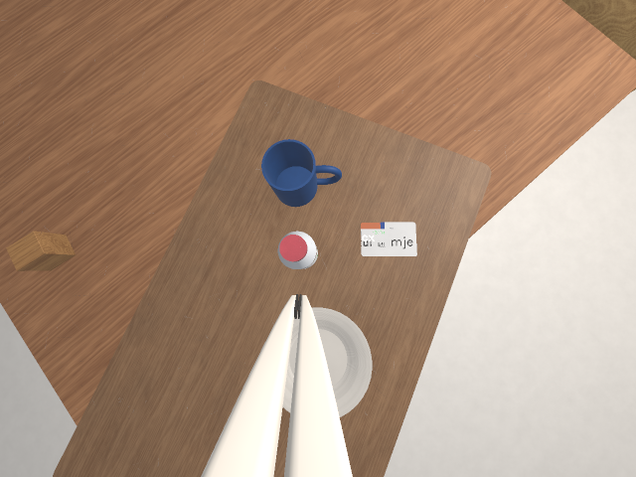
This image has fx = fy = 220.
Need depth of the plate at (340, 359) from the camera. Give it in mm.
325 millimetres

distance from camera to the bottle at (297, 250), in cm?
24.3 centimetres

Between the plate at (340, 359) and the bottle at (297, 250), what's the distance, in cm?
19.1 centimetres

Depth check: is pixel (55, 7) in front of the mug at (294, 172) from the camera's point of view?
No

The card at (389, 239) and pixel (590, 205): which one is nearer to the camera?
The card at (389, 239)

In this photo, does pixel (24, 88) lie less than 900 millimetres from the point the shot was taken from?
Yes

